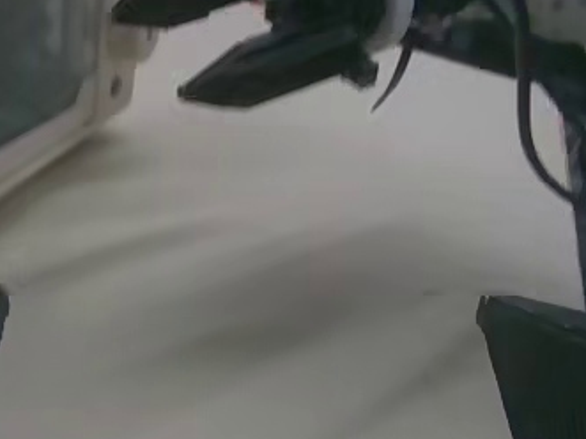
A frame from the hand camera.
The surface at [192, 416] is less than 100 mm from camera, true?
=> No.
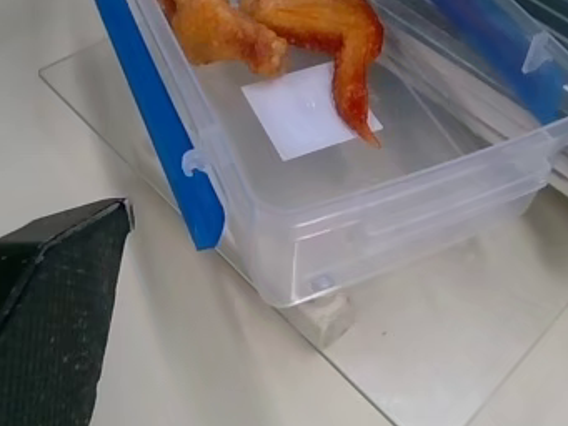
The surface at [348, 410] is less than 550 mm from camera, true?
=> Yes.
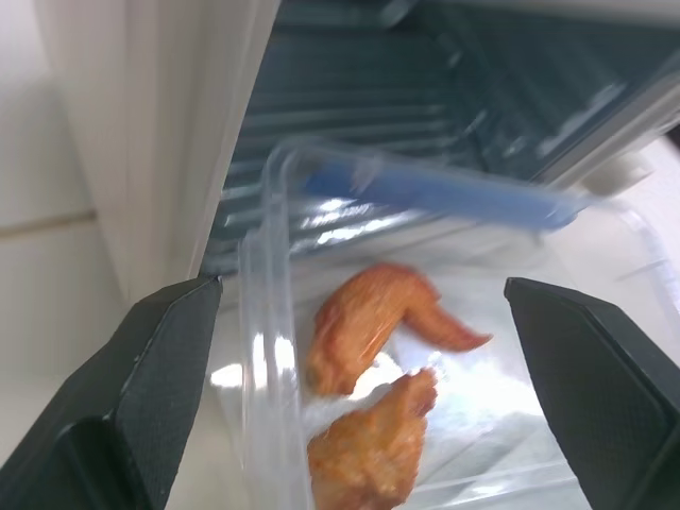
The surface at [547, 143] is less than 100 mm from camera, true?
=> No.
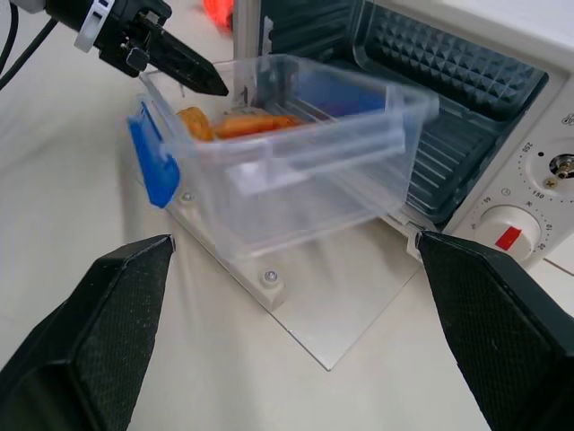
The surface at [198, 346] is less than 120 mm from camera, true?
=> No.
